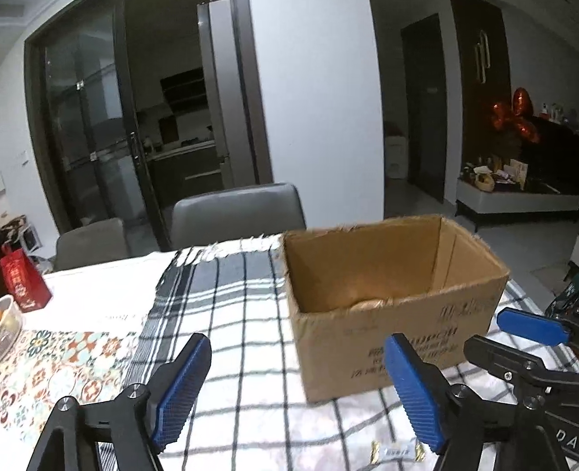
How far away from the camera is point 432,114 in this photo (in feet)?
8.063

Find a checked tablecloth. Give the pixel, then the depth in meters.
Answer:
[238, 301], 0.466 meters

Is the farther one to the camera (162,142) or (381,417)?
(162,142)

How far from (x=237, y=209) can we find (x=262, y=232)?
92 millimetres

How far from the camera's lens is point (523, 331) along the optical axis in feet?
0.405

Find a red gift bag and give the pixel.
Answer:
[23, 280]

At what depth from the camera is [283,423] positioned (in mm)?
254

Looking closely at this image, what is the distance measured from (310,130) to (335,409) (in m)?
1.254

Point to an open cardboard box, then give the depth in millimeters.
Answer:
(392,308), 207 millimeters

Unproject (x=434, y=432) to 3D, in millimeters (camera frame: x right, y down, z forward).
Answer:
(43, 57, 55)

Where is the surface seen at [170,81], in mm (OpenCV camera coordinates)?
(-1515, -2013, 2834)

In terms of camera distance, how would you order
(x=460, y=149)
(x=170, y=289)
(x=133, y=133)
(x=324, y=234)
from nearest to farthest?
(x=324, y=234)
(x=170, y=289)
(x=133, y=133)
(x=460, y=149)

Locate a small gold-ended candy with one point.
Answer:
(396, 451)

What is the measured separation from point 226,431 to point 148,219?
1.580m

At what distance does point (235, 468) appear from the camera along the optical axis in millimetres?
205

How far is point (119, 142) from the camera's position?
1.329m

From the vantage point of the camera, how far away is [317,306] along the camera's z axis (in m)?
0.386

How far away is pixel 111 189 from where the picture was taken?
4.776ft

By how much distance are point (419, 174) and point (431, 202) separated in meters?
0.590

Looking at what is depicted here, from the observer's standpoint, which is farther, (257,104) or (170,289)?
(257,104)

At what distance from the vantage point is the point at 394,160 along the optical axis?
10.757 feet

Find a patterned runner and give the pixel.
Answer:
(49,373)
